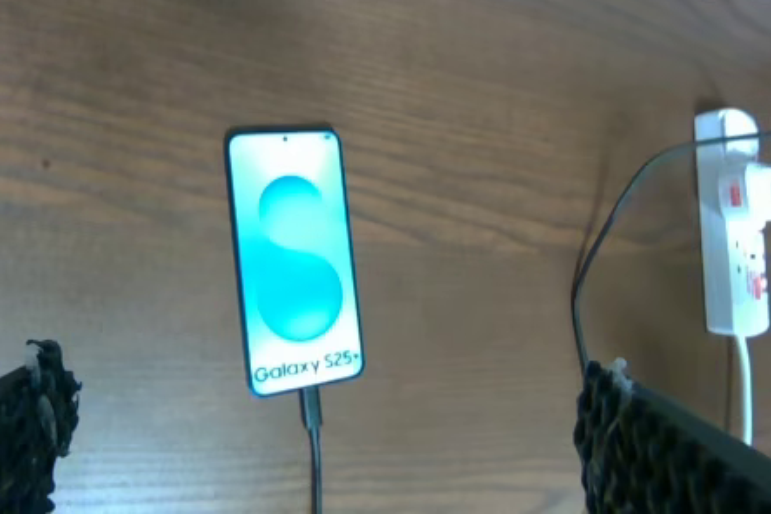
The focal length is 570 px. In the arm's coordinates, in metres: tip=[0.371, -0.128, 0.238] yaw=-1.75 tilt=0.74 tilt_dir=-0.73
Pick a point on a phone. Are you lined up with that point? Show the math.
Phone: at (284, 168)
Spot straight below the gripper: (139, 322)
Error right in the picture: about 0.079 m
Error up in the picture: about 0.093 m
Picture right, in the arm's axes = (cos(yaw), sin(yaw)) = (cos(-1.75), sin(-1.75)) = (-0.178, -0.984)
Picture up, in the arm's axes = (-sin(yaw), cos(yaw)) = (0.984, -0.178)
Move = error right * picture right + error up * picture up = 0.079 * (-0.178, -0.984) + 0.093 * (0.984, -0.178) = (0.077, -0.094) m
Target = tip + move = (0.371, -0.128) + (0.077, -0.094) = (0.448, -0.222) m
Length of the move = sqrt(0.077^2 + (-0.094)^2) = 0.122 m
Lined up (within 0.02 m)? 0.122 >= 0.02, so no
